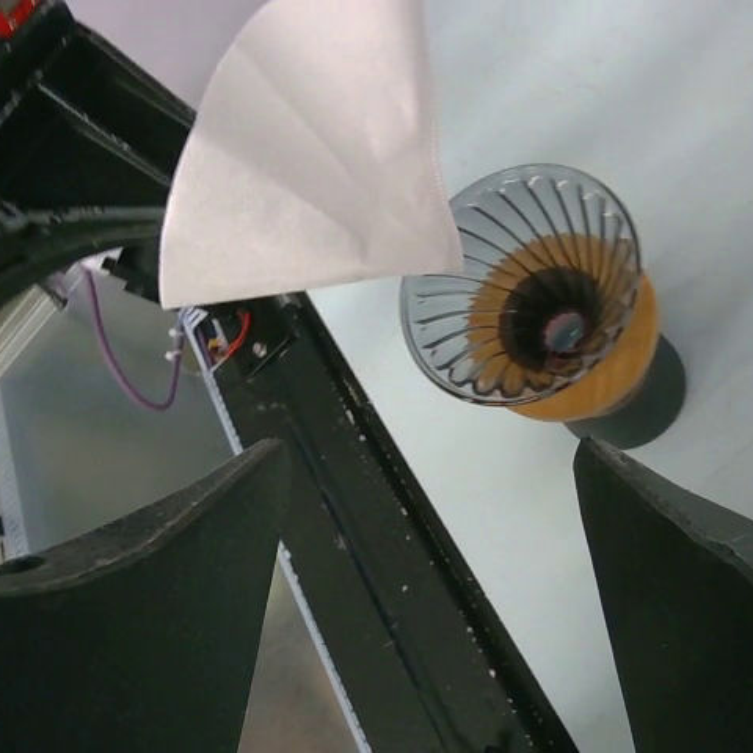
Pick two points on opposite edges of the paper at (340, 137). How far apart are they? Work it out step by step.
Real size ~ 8.2 cm
Edge pixels: (180, 160), (435, 125)
Size in pixels = sqrt((435 - 180)**2 + (160 - 125)**2) = 257 px
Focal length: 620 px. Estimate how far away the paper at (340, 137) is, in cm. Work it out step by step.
Distance from the camera = focal length * real size / size in pixels = 620 * 8.2 / 257 = 19.8 cm
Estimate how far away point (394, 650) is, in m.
0.46
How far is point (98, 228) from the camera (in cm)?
20.3
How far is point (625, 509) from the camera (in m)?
0.11
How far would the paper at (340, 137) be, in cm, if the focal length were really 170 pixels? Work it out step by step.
Distance from the camera = focal length * real size / size in pixels = 170 * 8.2 / 257 = 5.4 cm
